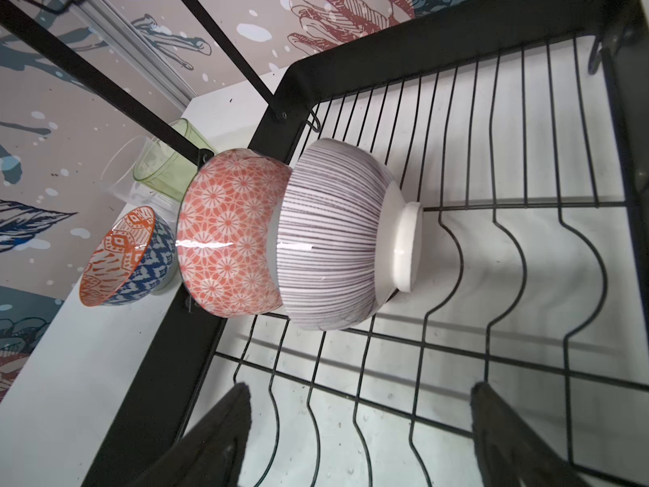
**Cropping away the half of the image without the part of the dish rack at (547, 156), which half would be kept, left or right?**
right

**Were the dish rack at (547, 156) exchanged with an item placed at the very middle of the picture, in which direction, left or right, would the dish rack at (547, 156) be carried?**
left

